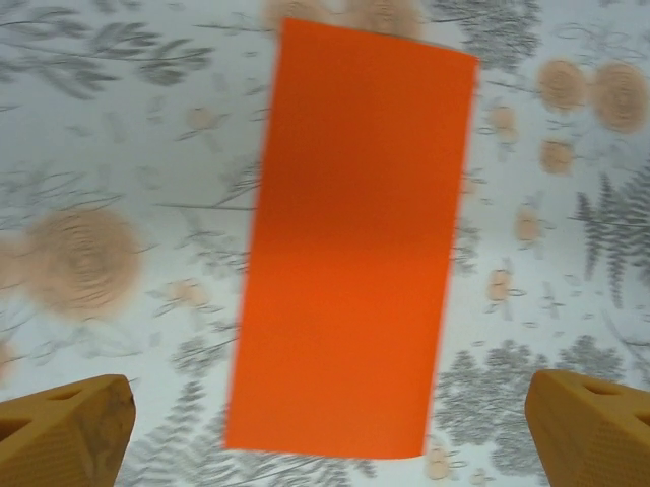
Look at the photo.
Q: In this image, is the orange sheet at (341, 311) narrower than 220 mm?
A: yep
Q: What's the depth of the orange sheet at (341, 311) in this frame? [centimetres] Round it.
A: 19 cm
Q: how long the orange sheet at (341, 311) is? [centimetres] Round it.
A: 20 cm
